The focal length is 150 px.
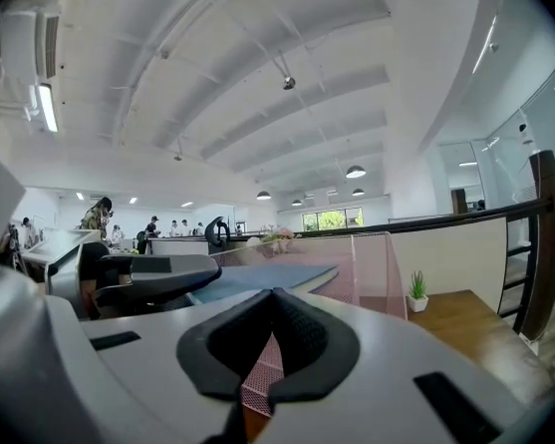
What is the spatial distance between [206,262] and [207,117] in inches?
154.03

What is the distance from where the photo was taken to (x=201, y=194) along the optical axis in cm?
470.0

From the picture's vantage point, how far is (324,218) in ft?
19.390

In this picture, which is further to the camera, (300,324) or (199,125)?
(199,125)

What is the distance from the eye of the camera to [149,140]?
9.340 ft

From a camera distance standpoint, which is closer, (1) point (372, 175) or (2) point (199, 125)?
(2) point (199, 125)

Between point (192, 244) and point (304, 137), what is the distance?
3.978 metres

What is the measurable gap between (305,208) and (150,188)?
5530 millimetres

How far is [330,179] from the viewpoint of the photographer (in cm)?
583.1

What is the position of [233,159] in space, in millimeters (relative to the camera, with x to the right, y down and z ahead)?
(-1475, -2107, 4694)

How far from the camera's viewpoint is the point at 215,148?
158.04 inches

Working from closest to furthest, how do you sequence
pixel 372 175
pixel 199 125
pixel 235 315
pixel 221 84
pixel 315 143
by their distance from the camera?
pixel 235 315, pixel 221 84, pixel 199 125, pixel 315 143, pixel 372 175

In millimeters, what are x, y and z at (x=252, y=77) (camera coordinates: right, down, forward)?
(-414, -2455, 1913)

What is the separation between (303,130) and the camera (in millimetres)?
3599

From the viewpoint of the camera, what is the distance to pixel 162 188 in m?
3.901

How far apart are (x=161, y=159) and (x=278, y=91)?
3.831 meters

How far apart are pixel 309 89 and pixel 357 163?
10.943 feet

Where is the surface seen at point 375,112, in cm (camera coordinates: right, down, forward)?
(239.9, -262.3, 276.6)

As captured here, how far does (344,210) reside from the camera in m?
5.836

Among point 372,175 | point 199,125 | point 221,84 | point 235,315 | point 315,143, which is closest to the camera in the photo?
point 235,315

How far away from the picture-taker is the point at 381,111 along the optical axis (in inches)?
105.95

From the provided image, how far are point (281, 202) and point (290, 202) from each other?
0.375m
